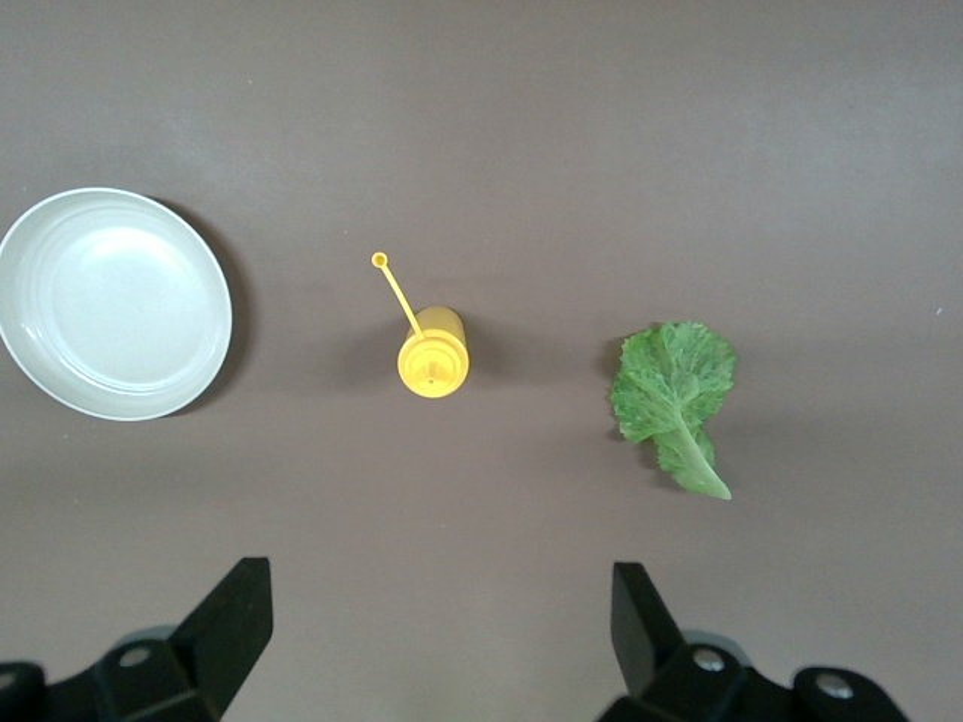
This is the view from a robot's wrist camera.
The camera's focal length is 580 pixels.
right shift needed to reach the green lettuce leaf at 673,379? Yep
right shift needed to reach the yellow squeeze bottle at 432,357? Nope
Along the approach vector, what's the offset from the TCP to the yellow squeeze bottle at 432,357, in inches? 8.8
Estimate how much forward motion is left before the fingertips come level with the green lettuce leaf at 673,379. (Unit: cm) 36.2
